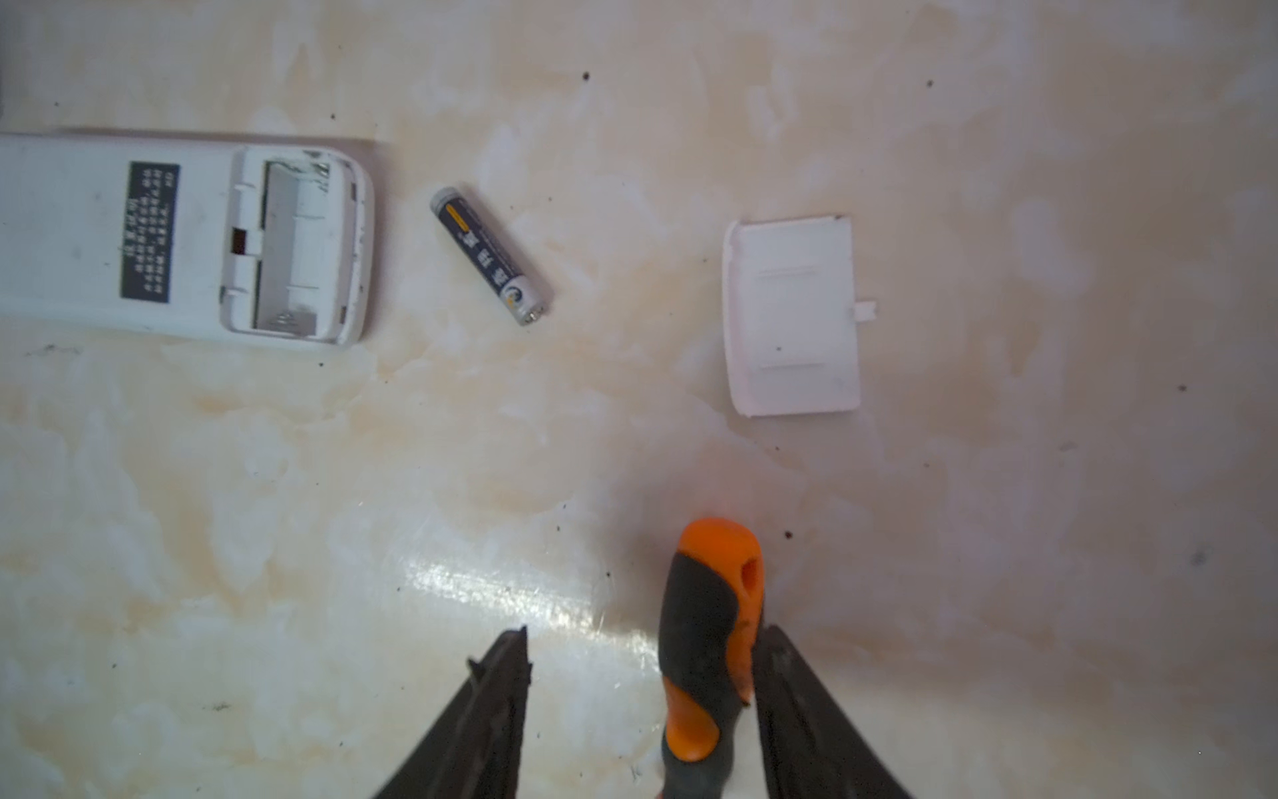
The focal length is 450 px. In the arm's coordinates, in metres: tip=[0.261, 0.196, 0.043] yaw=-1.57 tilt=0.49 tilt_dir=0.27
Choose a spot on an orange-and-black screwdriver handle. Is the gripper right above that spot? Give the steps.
Orange-and-black screwdriver handle: at (713, 637)
Going straight down, the gripper lands at: (647, 587)
Error right in the image ≈ 0.018 m
Error up in the image ≈ 0.001 m
Image right, in the arm's axes = (cos(yaw), sin(yaw)) = (cos(-1.57), sin(-1.57)) = (0.001, -1.000)
Image up, in the arm's axes = (-sin(yaw), cos(yaw)) = (1.000, 0.001)
Move = error right · image right + error up · image up = 0.018 · (0.001, -1.000) + 0.001 · (1.000, 0.001) = (0.001, -0.018) m
Goal = tip + move = (0.261, 0.196) + (0.001, -0.018) = (0.262, 0.178) m
Length of the move = √(0.001² + (-0.018)²) = 0.018 m
Lined up (within 0.02 m)? 0.018 < 0.02, so yes
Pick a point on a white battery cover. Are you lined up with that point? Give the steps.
White battery cover: at (793, 314)
Going straight down, the gripper lands at: (647, 587)
Error right in the image ≈ 0.040 m
Error up in the image ≈ 0.072 m
Image right, in the arm's axes = (cos(yaw), sin(yaw)) = (cos(-1.57), sin(-1.57)) = (0.001, -1.000)
Image up, in the arm's axes = (-sin(yaw), cos(yaw)) = (1.000, 0.001)
Move = error right · image right + error up · image up = 0.040 · (0.001, -1.000) + 0.072 · (1.000, 0.001) = (0.072, -0.040) m
Goal = tip + move = (0.261, 0.196) + (0.072, -0.040) = (0.333, 0.156) m
Length of the move = √(0.072² + (-0.040)²) = 0.082 m
Lined up (within 0.02 m)? 0.082 ≥ 0.02, so no
